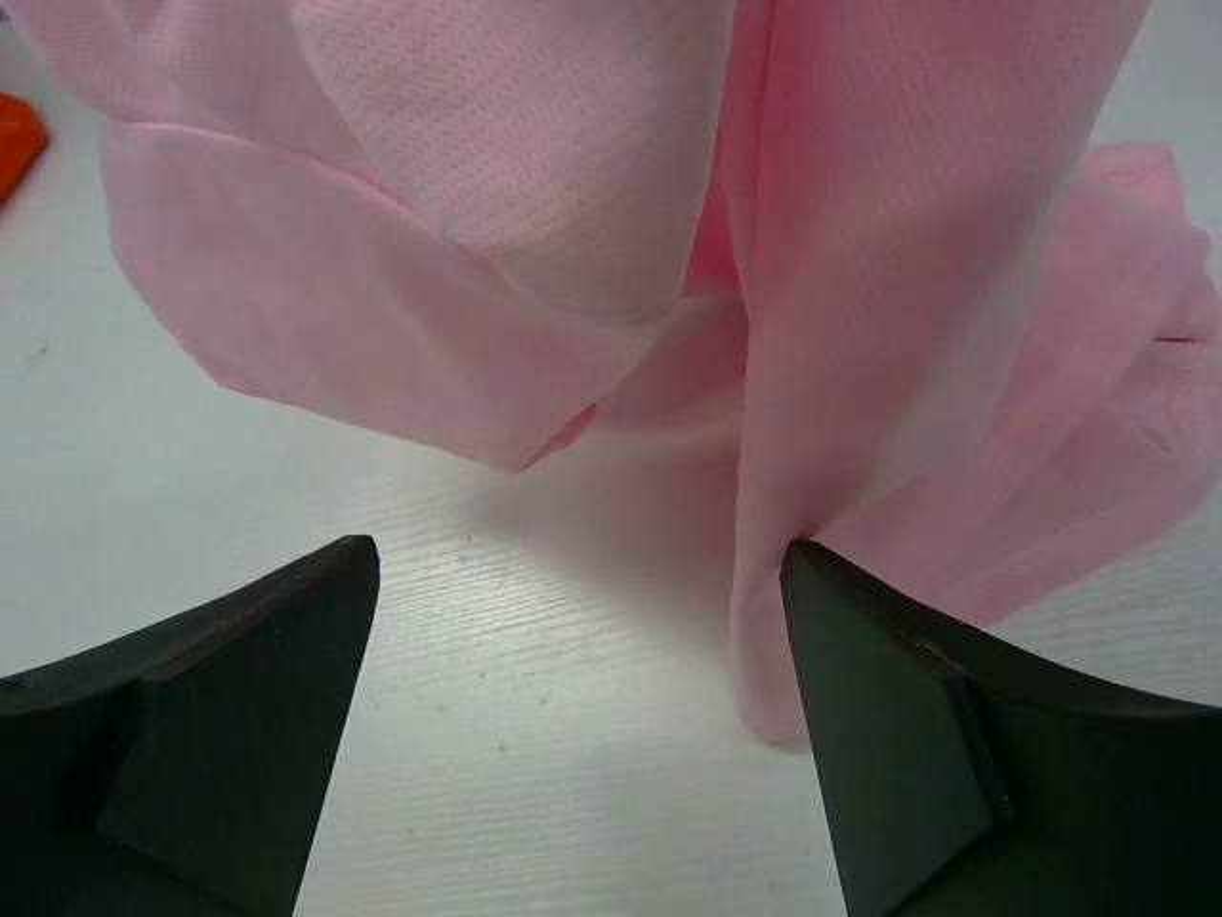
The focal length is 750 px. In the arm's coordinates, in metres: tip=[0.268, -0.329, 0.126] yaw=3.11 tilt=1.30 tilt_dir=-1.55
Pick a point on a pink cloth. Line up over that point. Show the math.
Pink cloth: pixel (489, 218)
Where the gripper would land: (641, 649)
Offset right in the image ≈ 0.001 m
Offset up in the image ≈ 0.027 m
Image right, in the arm's axes = (cos(yaw), sin(yaw)) = (cos(3.11), sin(3.11)) = (-1.000, 0.032)
Image up, in the arm's axes = (-sin(yaw), cos(yaw)) = (-0.032, -1.000)
Move = offset right × image right + offset up × image up = 0.001 × (-1.000, 0.032) + 0.027 × (-0.032, -1.000) = (-0.002, -0.027) m
Target = tip + move = (0.268, -0.329) + (-0.002, -0.027) = (0.266, -0.356) m
Length of the move = √((-0.002)² + (-0.027)²) = 0.027 m
Lined up before the move (within 0.02 m)? 0.027 ≥ 0.02, so no
